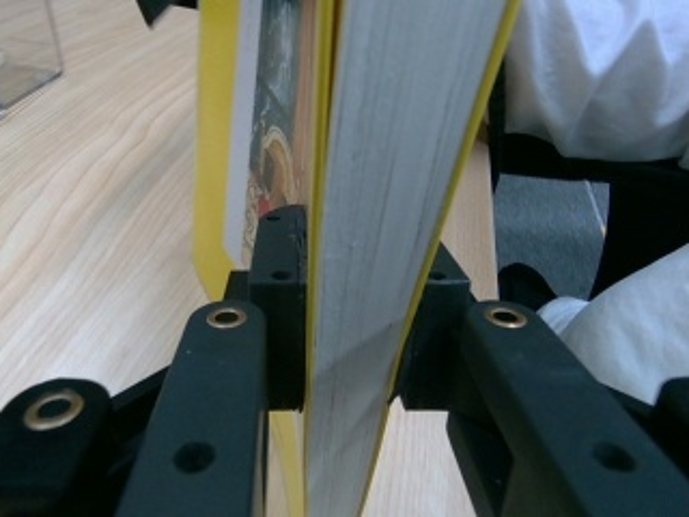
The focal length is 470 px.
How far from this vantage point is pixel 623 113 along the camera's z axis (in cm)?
31.3

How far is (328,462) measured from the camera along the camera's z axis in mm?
85

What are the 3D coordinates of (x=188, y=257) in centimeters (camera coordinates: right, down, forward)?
(-7.7, -0.1, 22.6)

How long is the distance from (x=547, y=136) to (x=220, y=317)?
1.067 ft

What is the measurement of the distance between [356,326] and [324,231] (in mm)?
18

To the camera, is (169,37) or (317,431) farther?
(169,37)

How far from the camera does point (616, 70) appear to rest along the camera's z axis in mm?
300

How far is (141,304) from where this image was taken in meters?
0.20

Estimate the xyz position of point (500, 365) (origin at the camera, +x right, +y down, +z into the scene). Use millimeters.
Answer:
(21, 15, 67)

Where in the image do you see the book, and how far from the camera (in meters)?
[399,151], 0.061 meters

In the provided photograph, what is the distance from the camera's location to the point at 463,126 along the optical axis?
0.202ft

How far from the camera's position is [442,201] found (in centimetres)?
6.7

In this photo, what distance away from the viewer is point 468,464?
78mm

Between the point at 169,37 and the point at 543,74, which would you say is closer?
the point at 543,74

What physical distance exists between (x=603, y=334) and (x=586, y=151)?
14.5cm

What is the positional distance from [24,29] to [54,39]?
0.02 meters

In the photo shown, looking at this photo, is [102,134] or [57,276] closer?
[57,276]

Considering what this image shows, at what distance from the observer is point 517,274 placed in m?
0.39
